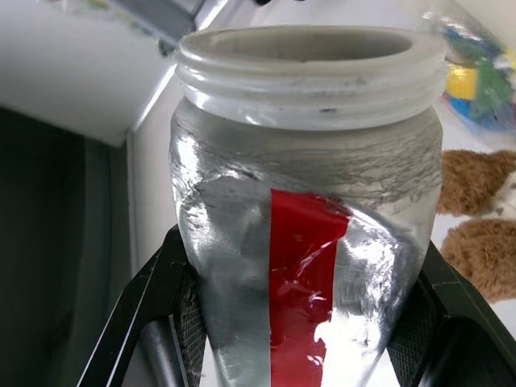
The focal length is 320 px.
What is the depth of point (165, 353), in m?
0.06
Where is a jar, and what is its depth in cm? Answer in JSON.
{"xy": [305, 242], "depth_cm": 5.5}
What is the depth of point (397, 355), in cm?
7.3
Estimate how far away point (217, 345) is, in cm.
7.5
